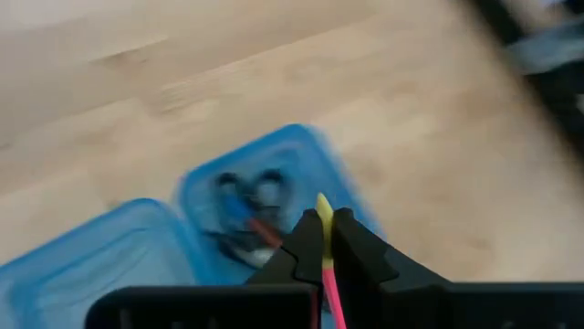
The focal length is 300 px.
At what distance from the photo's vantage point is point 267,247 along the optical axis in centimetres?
26.5

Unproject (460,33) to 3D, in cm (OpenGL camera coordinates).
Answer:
(24.6, 19.9, -43.4)

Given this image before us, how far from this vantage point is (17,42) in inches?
10.51

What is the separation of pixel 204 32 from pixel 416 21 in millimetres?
293

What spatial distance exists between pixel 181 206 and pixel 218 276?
0.228 ft

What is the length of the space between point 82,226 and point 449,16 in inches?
20.75

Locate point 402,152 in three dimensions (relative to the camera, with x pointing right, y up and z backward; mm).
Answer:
(127, 18, -346)

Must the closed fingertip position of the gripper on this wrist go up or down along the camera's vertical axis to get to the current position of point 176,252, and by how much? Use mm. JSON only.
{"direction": "down", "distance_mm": 53}

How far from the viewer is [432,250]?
320 mm

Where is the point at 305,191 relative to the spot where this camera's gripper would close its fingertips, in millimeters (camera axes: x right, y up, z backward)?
(1, -4, -187)

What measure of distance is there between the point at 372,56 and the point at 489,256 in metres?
0.28

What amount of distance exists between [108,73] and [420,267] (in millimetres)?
319

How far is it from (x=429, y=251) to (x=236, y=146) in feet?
0.77

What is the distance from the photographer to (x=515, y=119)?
1.357 feet

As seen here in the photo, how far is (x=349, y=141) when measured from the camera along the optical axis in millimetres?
331

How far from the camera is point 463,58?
42.1 centimetres

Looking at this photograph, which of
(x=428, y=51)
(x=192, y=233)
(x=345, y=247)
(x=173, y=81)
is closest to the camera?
(x=345, y=247)

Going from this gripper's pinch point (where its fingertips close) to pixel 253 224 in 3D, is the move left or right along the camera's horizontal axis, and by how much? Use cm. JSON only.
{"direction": "left", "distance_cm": 4.7}

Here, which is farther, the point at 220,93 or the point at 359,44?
the point at 359,44

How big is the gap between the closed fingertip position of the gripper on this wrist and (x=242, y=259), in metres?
0.17

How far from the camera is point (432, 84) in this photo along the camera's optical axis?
0.39m

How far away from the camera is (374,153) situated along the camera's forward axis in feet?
1.10

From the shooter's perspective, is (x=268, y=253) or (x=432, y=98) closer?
(x=268, y=253)

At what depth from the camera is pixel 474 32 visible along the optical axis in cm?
44.4

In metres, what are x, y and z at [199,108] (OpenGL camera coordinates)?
(-0.095, 0.060, -0.296)

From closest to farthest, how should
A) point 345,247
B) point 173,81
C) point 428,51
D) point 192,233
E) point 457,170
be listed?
point 345,247 → point 192,233 → point 173,81 → point 457,170 → point 428,51

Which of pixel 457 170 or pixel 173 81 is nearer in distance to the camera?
pixel 173 81
